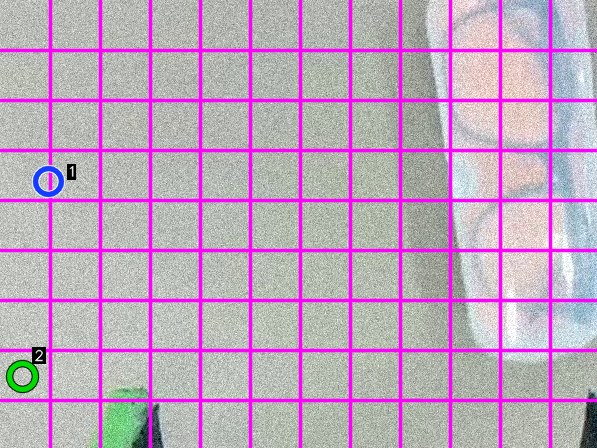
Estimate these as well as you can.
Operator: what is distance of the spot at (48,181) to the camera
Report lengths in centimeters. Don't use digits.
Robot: thirty-two centimetres
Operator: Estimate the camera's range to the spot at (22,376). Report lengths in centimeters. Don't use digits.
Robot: thirty-six centimetres
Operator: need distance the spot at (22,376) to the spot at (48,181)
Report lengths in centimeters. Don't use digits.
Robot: ten centimetres
